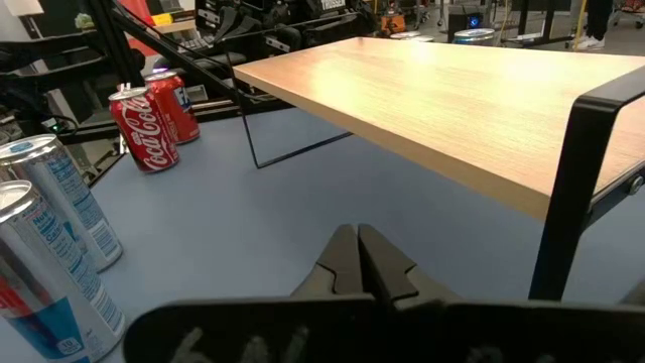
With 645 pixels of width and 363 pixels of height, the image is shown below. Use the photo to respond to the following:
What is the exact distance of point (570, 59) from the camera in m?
0.240

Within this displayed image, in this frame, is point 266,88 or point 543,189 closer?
point 543,189

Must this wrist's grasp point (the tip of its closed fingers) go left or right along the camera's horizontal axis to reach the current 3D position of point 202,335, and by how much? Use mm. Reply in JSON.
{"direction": "left", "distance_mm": 24}

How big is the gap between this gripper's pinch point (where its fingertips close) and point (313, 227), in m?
0.255

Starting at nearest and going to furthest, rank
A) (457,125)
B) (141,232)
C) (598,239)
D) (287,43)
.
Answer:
(457,125)
(598,239)
(141,232)
(287,43)

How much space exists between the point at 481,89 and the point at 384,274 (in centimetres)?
18.3

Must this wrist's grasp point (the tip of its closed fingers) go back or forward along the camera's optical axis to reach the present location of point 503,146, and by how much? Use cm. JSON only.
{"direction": "forward", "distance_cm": 3.5}

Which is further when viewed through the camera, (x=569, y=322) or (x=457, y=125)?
(x=457, y=125)

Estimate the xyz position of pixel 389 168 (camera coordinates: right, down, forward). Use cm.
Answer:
(9.2, -2.1, 46.2)

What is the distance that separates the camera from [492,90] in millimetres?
207

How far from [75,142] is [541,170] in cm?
96.8

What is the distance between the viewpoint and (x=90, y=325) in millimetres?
240

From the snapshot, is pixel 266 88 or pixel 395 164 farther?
pixel 395 164

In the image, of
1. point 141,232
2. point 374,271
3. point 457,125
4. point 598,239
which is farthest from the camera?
point 141,232

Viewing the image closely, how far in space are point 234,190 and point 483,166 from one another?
0.386 metres

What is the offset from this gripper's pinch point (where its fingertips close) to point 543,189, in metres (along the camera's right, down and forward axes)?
(0.067, -0.017, 0.005)

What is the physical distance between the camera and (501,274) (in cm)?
28.1

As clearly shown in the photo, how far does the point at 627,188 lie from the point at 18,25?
368.9cm

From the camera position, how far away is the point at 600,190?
0.349 feet

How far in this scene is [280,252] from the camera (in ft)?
1.102

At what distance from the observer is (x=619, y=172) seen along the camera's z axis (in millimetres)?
113

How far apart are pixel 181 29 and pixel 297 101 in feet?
9.786

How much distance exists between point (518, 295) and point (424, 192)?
0.167 meters

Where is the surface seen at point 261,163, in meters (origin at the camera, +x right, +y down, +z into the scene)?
(-0.102, -0.032, 0.522)

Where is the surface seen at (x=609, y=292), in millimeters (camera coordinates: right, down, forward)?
(226, 87, 256)

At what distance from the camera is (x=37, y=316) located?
0.219 metres

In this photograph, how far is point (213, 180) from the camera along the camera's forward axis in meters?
0.498
